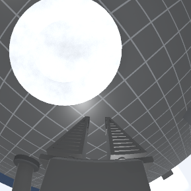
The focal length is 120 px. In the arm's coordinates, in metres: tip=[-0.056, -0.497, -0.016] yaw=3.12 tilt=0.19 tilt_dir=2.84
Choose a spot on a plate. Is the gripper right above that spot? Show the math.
Plate: pixel (65, 49)
Where the gripper would land: (90, 92)
Gap right in the picture ≈ -0.038 m
Gap up in the picture ≈ 0.072 m
Picture right, in the arm's axes = (cos(yaw), sin(yaw)) = (cos(3.12), sin(3.12)) = (-1.000, 0.022)
Picture up, in the arm's axes = (-sin(yaw), cos(yaw)) = (-0.022, -1.000)
Move = gap right × picture right + gap up × picture up = -0.038 × (-1.000, 0.022) + 0.072 × (-0.022, -1.000) = (0.036, -0.073) m
Target = tip + move = (-0.056, -0.497) + (0.036, -0.073) = (-0.020, -0.570) m
Length of the move = √(0.036² + (-0.073)²) = 0.081 m
Lined up (within 0.02 m)? 0.081 ≥ 0.02, so no
